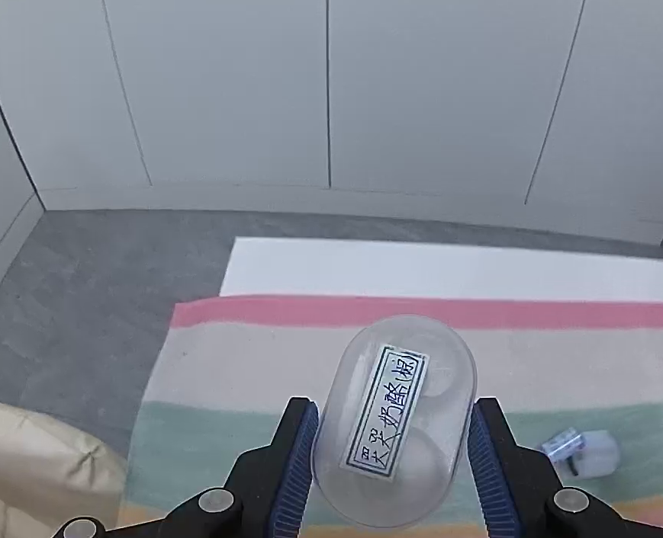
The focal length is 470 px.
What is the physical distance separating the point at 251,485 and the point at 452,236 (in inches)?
42.44

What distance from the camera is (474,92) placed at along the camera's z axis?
2.834 feet

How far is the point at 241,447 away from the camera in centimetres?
32.8

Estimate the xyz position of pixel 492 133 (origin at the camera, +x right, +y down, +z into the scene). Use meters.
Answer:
(0.336, -0.293, 0.929)

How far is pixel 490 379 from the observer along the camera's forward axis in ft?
1.174

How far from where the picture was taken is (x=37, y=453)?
0.866 ft

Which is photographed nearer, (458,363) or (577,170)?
(458,363)

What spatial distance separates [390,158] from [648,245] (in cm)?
75.6

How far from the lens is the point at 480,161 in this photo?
3.240 feet

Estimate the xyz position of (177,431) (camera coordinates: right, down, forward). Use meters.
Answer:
(-0.121, 0.123, 0.333)

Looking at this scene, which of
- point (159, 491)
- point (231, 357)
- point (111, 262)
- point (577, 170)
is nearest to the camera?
point (159, 491)

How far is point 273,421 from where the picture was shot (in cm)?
34.2

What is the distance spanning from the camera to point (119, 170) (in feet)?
3.686

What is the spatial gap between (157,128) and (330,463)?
41.70 inches

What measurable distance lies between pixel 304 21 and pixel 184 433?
755mm

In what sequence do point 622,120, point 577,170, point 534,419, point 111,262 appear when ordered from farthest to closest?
point 111,262, point 577,170, point 622,120, point 534,419

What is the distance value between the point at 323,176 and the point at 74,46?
67.4cm

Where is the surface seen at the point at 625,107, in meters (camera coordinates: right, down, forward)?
(0.608, -0.355, 0.809)

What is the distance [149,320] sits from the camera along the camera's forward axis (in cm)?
97.6

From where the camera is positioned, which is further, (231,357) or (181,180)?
(181,180)

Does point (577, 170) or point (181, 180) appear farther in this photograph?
point (181, 180)

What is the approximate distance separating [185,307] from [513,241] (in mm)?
896

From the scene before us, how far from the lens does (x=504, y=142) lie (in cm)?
94.1
